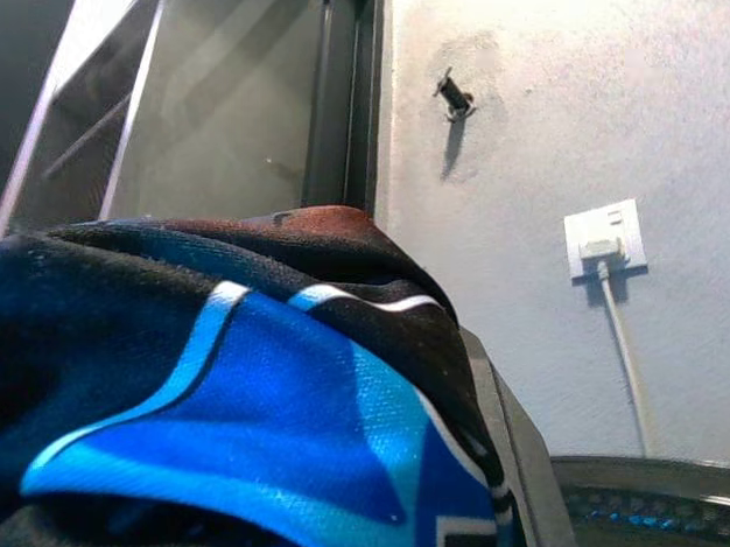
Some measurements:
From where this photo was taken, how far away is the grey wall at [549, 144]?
59 centimetres.
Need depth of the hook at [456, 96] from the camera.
68 centimetres.
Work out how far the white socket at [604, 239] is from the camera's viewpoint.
51 centimetres.
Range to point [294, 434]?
7 centimetres.
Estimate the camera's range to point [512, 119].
63 centimetres.
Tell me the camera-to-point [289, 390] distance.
7 centimetres.
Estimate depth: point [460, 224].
64 centimetres.
